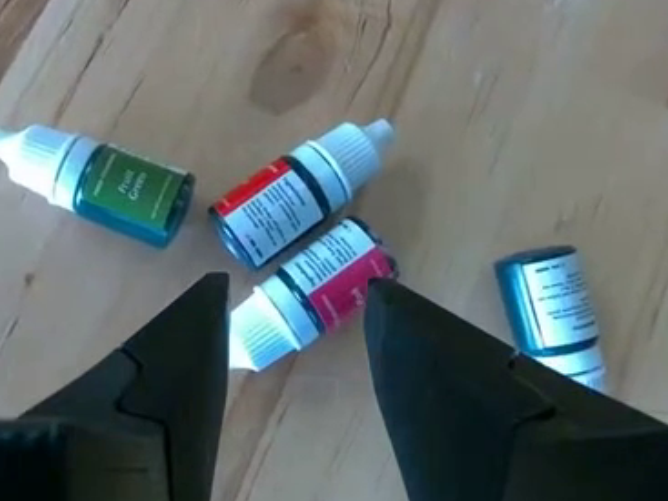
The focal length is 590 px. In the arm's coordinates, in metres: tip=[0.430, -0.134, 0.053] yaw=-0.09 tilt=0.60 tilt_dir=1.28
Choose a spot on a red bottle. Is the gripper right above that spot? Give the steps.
Red bottle: at (295, 197)
Going straight down, the gripper lands at: (288, 312)
Error right in the picture ≈ 0.002 m
Error up in the picture ≈ 0.026 m
Picture right, in the arm's axes = (cos(yaw), sin(yaw)) = (cos(-0.09), sin(-0.09)) = (0.996, -0.090)
Picture up, in the arm's axes = (-sin(yaw), cos(yaw)) = (0.090, 0.996)
Move = error right × picture right + error up × picture up = 0.002 × (0.996, -0.090) + 0.026 × (0.090, 0.996) = (0.004, 0.026) m
Target = tip + move = (0.430, -0.134) + (0.004, 0.026) = (0.434, -0.108) m
Length of the move = √(0.004² + 0.026²) = 0.026 m
Lined up (within 0.02 m)? 0.026 ≥ 0.02, so no
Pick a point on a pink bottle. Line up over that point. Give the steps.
Pink bottle: at (304, 288)
Going straight down, the gripper lands at: (288, 312)
Error right in the picture ≈ 0.004 m
Error up in the picture ≈ 0.005 m
Picture right, in the arm's axes = (cos(yaw), sin(yaw)) = (cos(-0.09), sin(-0.09)) = (0.996, -0.090)
Picture up, in the arm's axes = (-sin(yaw), cos(yaw)) = (0.090, 0.996)
Move = error right × picture right + error up × picture up = 0.004 × (0.996, -0.090) + 0.005 × (0.090, 0.996) = (0.004, 0.005) m
Target = tip + move = (0.430, -0.134) + (0.004, 0.005) = (0.434, -0.129) m
Length of the move = √(0.004² + 0.005²) = 0.006 m
Lined up already (within 0.02 m)? 0.006 < 0.02, so yes
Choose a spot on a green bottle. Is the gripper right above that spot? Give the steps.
Green bottle: at (97, 184)
Going straight down, the gripper lands at: (288, 312)
Error right in the picture ≈ -0.044 m
Error up in the picture ≈ 0.028 m
Picture right, in the arm's axes = (cos(yaw), sin(yaw)) = (cos(-0.09), sin(-0.09)) = (0.996, -0.090)
Picture up, in the arm's axes = (-sin(yaw), cos(yaw)) = (0.090, 0.996)
Move = error right × picture right + error up × picture up = -0.044 × (0.996, -0.090) + 0.028 × (0.090, 0.996) = (-0.041, 0.032) m
Target = tip + move = (0.430, -0.134) + (-0.041, 0.032) = (0.389, -0.102) m
Length of the move = √((-0.041)² + 0.032²) = 0.052 m
Lined up (within 0.02 m)? 0.052 ≥ 0.02, so no
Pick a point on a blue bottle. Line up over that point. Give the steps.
Blue bottle: at (550, 308)
Going straight down, the gripper lands at: (288, 312)
Error right in the picture ≈ 0.063 m
Error up in the picture ≈ 0.001 m
Picture right, in the arm's axes = (cos(yaw), sin(yaw)) = (cos(-0.09), sin(-0.09)) = (0.996, -0.090)
Picture up, in the arm's axes = (-sin(yaw), cos(yaw)) = (0.090, 0.996)
Move = error right × picture right + error up × picture up = 0.063 × (0.996, -0.090) + 0.001 × (0.090, 0.996) = (0.063, -0.005) m
Target = tip + move = (0.430, -0.134) + (0.063, -0.005) = (0.493, -0.139) m
Length of the move = √(0.063² + (-0.005)²) = 0.063 m
Lined up already (within 0.02 m)? 0.063 ≥ 0.02, so no
